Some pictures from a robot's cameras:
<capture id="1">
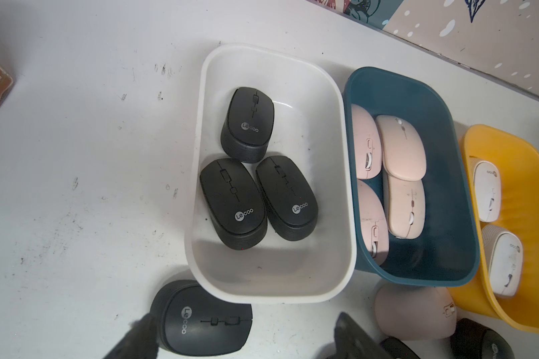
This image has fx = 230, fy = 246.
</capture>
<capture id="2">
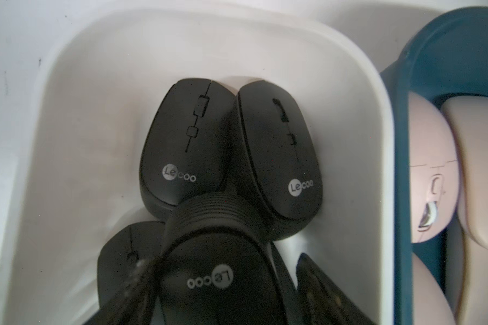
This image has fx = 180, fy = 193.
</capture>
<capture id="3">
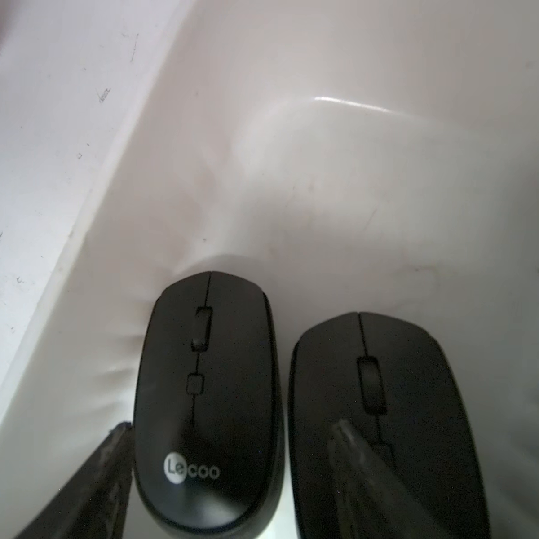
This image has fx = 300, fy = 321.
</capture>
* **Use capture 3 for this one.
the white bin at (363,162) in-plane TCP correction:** Right 5.8 cm / up 6.6 cm
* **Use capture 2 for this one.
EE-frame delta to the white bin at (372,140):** Right 7.0 cm / up 5.6 cm / forward 2.0 cm
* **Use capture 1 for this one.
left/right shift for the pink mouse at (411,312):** Right 19.0 cm
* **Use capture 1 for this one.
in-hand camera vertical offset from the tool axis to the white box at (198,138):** Up 3.9 cm
